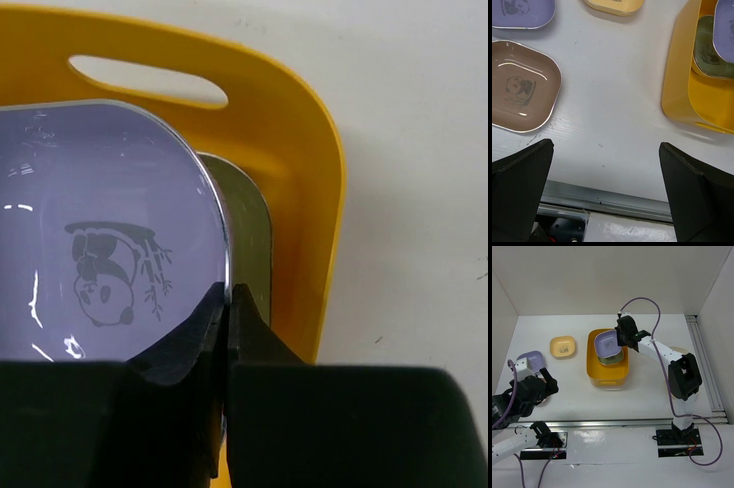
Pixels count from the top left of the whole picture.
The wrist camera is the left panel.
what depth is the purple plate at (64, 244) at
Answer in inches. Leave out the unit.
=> 7.2
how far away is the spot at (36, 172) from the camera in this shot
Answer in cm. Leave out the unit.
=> 17.6
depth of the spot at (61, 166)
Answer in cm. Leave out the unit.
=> 17.4
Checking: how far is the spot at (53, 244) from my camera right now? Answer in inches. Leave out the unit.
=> 7.2
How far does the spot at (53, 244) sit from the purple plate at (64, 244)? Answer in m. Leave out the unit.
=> 0.006
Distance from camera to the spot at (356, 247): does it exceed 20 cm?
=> yep
